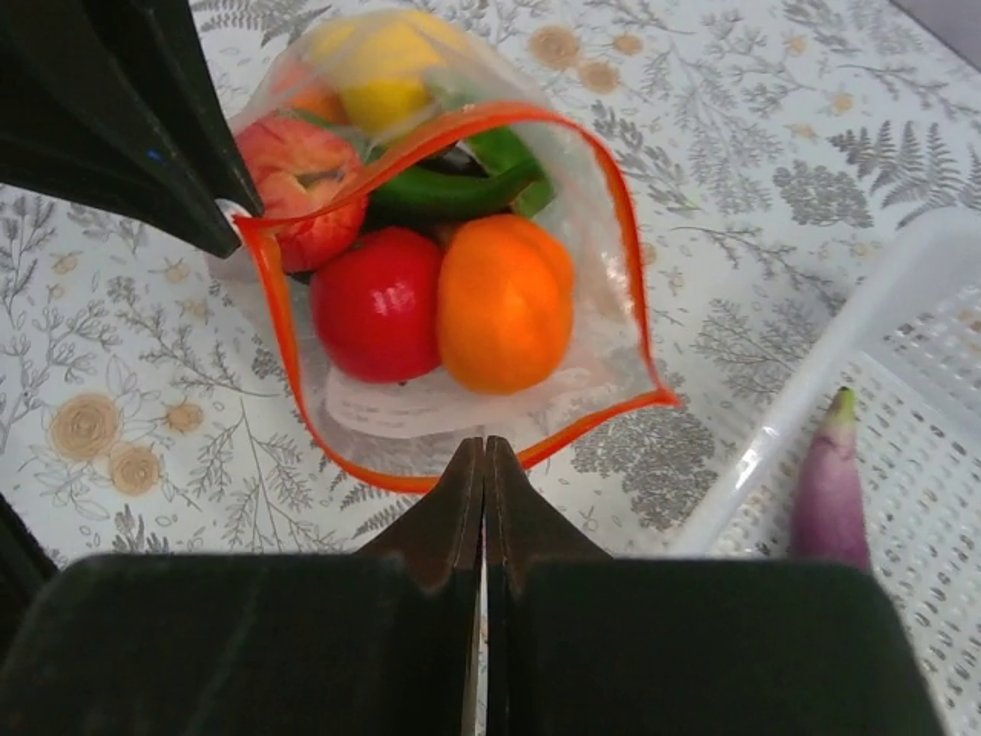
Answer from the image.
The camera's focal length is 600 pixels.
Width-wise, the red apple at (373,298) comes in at 0.058 metres.
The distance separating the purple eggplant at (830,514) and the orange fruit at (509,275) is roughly 0.233 metres.
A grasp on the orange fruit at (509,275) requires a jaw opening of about 0.061 metres.
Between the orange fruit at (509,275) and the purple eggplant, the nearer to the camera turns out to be the orange fruit.
